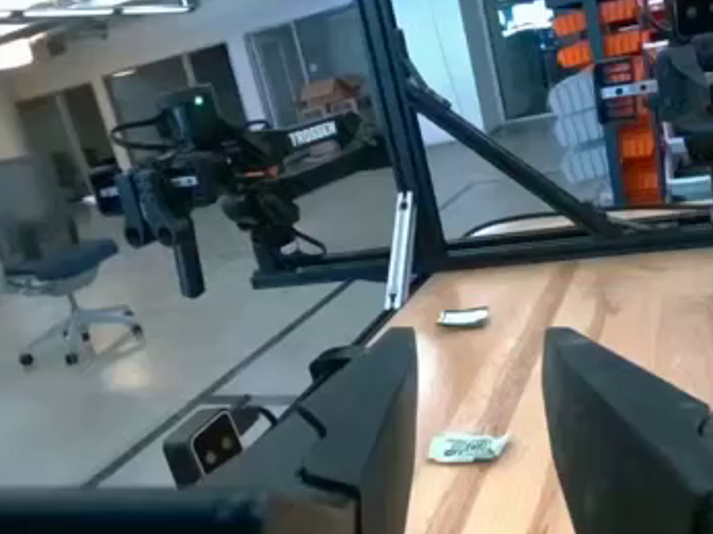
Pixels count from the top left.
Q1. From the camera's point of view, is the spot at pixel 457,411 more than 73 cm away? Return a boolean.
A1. False

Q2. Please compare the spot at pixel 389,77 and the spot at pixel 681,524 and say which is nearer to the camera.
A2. The closer one is the spot at pixel 681,524.

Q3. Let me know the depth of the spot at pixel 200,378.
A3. It's about 281.1 cm away.

